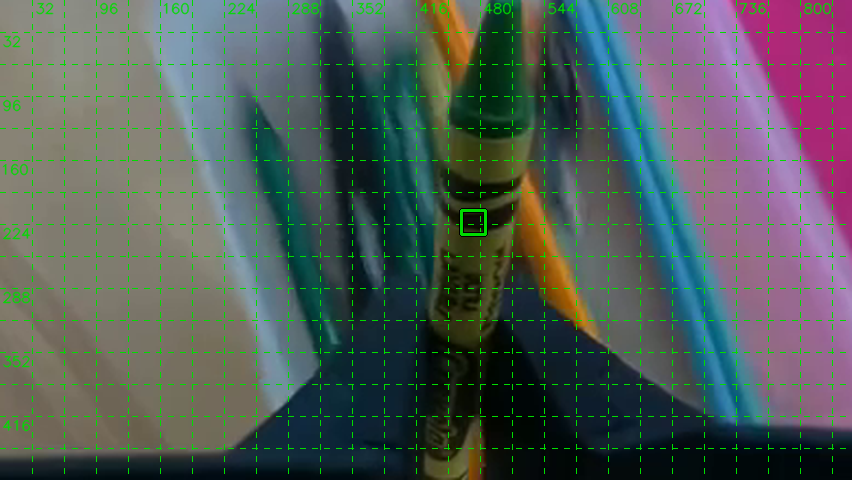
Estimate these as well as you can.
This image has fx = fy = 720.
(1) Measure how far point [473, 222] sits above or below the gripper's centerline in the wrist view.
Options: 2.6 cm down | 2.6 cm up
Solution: 2.6 cm up
